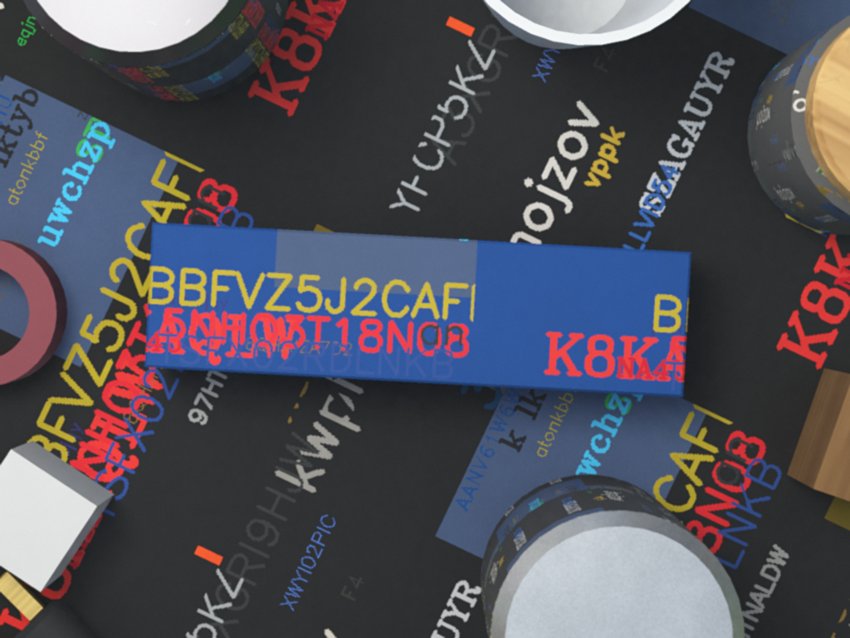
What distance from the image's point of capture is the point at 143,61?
53.9 cm

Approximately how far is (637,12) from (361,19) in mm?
106

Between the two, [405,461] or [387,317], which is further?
[405,461]

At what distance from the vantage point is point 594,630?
21.24 inches

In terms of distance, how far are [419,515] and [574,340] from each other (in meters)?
0.089

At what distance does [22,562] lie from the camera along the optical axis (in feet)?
2.019

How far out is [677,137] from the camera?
0.646 metres

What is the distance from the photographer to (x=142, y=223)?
647 mm

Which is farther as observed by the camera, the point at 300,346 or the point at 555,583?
the point at 300,346

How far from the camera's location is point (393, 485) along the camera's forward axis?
64.9 centimetres

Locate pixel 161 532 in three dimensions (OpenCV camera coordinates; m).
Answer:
(-0.092, 0.074, 0.649)

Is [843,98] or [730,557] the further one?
[730,557]

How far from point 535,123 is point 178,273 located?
0.445 feet

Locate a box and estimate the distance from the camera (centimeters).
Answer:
(417,309), 60.8 centimeters

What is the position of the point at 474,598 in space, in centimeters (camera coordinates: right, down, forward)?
(1.7, 9.7, 65.0)

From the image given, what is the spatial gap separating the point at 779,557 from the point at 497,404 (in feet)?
0.366

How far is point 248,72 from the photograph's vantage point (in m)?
0.633

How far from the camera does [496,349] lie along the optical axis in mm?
609
